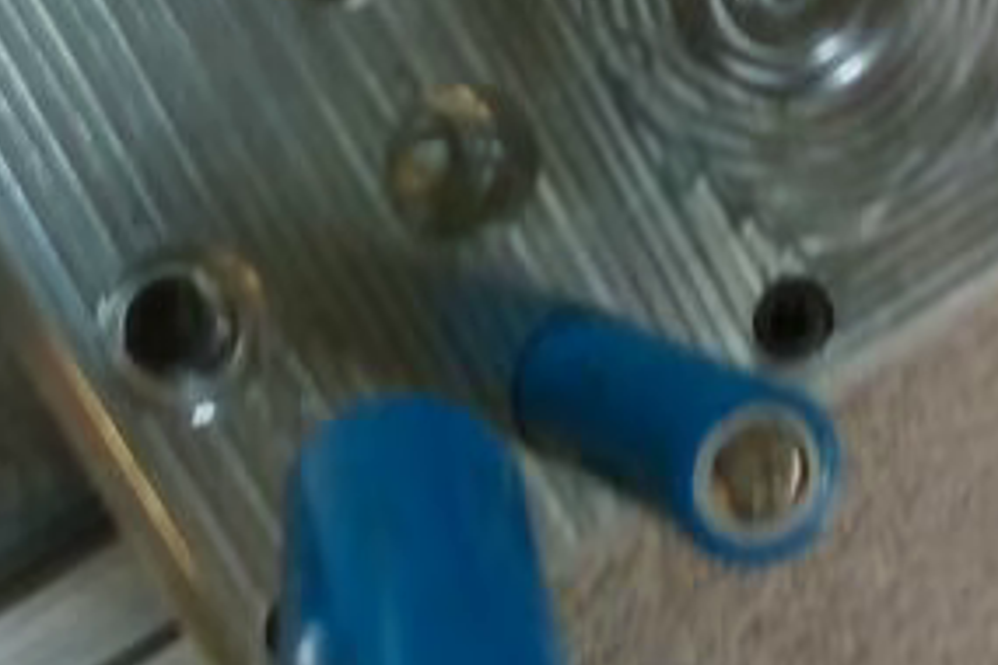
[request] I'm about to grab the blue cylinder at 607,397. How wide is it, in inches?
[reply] About 0.6 in
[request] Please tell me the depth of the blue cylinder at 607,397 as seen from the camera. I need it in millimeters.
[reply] About 223 mm
